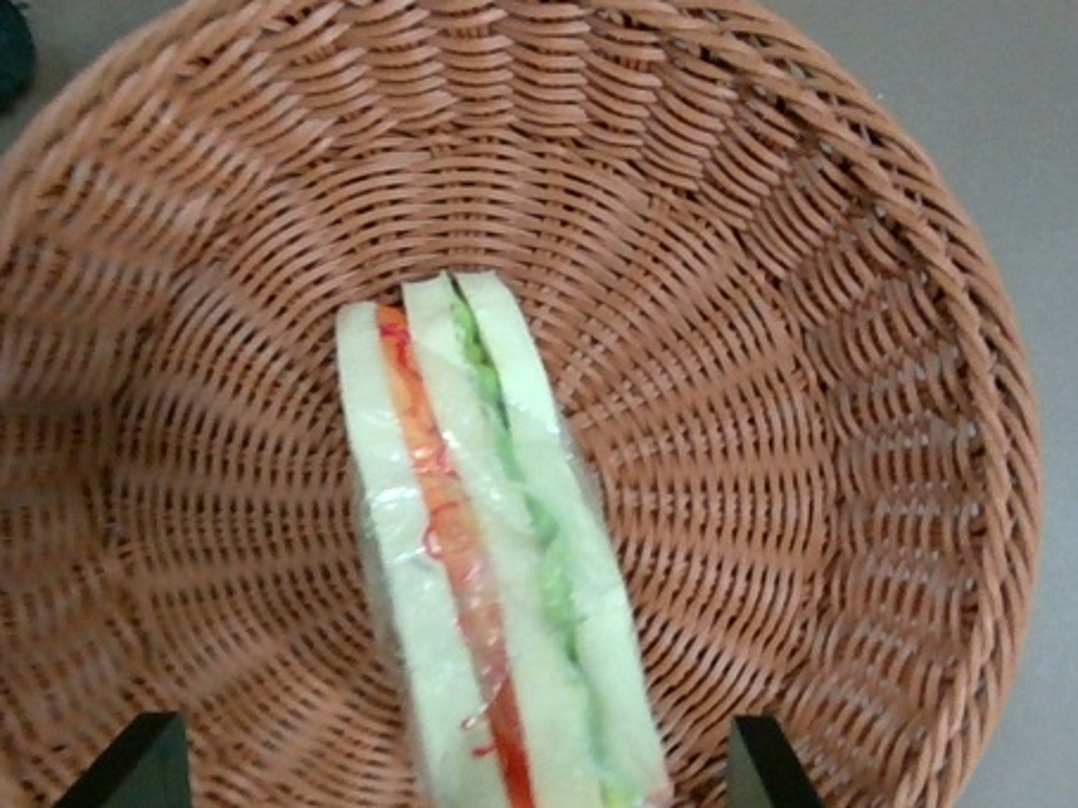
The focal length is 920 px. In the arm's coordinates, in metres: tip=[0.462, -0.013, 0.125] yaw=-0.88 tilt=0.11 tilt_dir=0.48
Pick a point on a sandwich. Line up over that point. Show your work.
Sandwich: at (492, 592)
Where the gripper would land: (468, 710)
Gap right in the picture ≈ 0.005 m
Gap up in the picture ≈ 0.020 m
Picture right, in the arm's axes = (cos(yaw), sin(yaw)) = (cos(-0.88), sin(-0.88)) = (0.637, -0.771)
Picture up, in the arm's axes = (-sin(yaw), cos(yaw)) = (0.771, 0.637)
Move = gap right · picture right + gap up · picture up = 0.005 · (0.637, -0.771) + 0.020 · (0.771, 0.637) = (0.019, 0.009) m
Goal = tip + move = (0.462, -0.013) + (0.019, 0.009) = (0.481, -0.004) m
Distance to move = √(0.019² + 0.009²) = 0.021 m
Already lined up (within 0.02 m)? 0.021 ≥ 0.02, so no
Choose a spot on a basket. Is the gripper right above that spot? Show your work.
Basket: at (839, 336)
Where the gripper would land: (468, 710)
Gap right in the picture ≈ 0.102 m
Gap up in the picture ≈ 0.075 m
Picture right, in the arm's axes = (cos(yaw), sin(yaw)) = (cos(-0.88), sin(-0.88)) = (0.637, -0.771)
Picture up, in the arm's axes = (-sin(yaw), cos(yaw)) = (0.771, 0.637)
Move = gap right · picture right + gap up · picture up = 0.102 · (0.637, -0.771) + 0.075 · (0.771, 0.637) = (0.123, -0.031) m
Goal = tip + move = (0.462, -0.013) + (0.123, -0.031) = (0.585, -0.044) m
Distance to move = √(0.123² + (-0.031)²) = 0.127 m
Lined up (within 0.02 m)? 0.127 ≥ 0.02, so no
